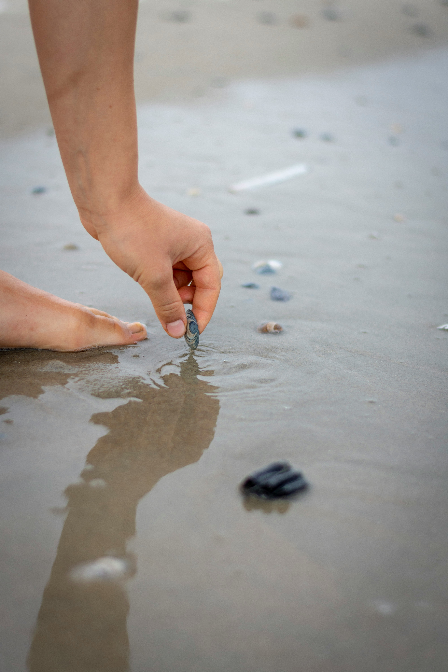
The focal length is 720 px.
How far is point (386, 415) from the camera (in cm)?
66.1
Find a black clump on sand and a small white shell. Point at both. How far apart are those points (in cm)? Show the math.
Black clump on sand: pixel (274, 482), depth ≈ 55.9 cm
Small white shell: pixel (100, 570), depth ≈ 50.5 cm
Difference in the image plane ≈ 13.5 cm
Depth difference = 55.9 − 50.5 = 5.4 cm
Total distance = √(difference in the image plane² + depth difference²) = √(13.5² + 5.4²) = 14.5 cm
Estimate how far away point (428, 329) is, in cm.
83.9
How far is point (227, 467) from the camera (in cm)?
58.9
